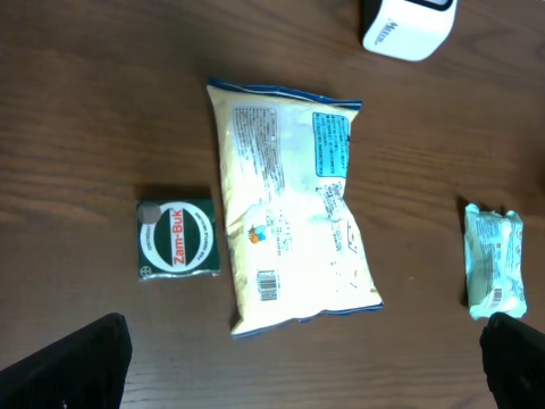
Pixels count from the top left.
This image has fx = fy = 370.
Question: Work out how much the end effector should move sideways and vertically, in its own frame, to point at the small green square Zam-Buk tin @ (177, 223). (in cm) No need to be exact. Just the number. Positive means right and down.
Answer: -10, 7

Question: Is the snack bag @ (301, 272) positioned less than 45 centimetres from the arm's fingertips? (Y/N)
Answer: Y.

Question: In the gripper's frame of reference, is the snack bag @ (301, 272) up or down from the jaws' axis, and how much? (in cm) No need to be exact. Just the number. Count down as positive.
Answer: 11

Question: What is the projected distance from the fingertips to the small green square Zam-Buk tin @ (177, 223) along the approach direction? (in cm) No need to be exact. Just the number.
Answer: 19

